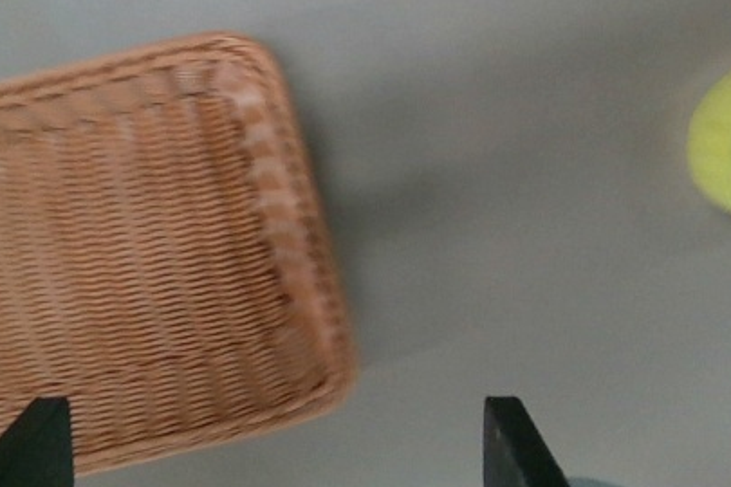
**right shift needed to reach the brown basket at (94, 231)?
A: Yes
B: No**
B

